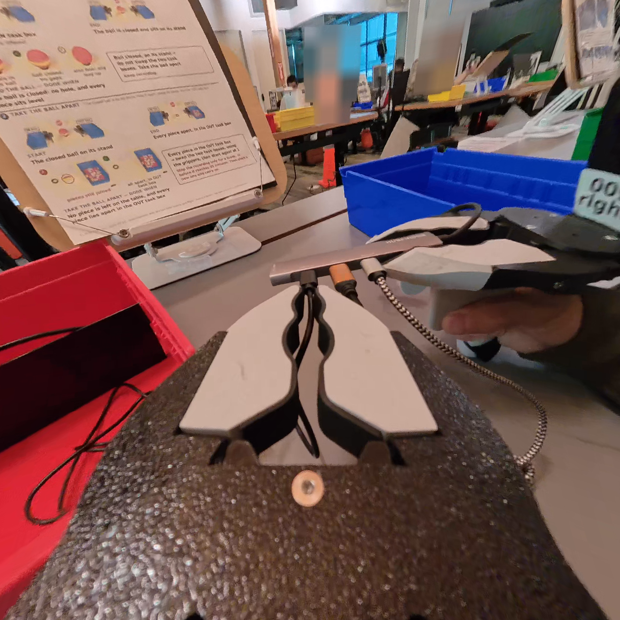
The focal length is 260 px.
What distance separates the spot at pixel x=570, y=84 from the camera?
29.4 inches.
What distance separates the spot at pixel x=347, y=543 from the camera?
1.7 inches.
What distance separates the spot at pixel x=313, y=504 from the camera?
1.9 inches.
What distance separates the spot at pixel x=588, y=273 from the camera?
5.3 inches.
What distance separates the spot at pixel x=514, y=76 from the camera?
138.1 inches.
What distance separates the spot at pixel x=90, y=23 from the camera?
12.4 inches.
